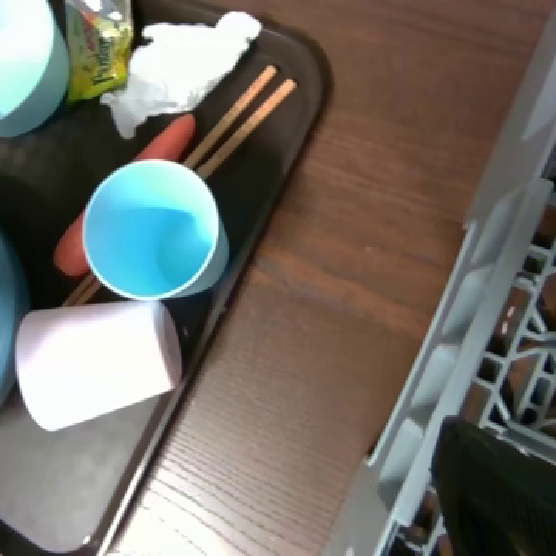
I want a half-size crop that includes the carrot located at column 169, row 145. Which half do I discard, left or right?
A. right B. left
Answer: A
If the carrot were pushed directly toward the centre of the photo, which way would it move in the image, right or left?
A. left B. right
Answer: B
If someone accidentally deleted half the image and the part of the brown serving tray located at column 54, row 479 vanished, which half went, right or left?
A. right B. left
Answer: B
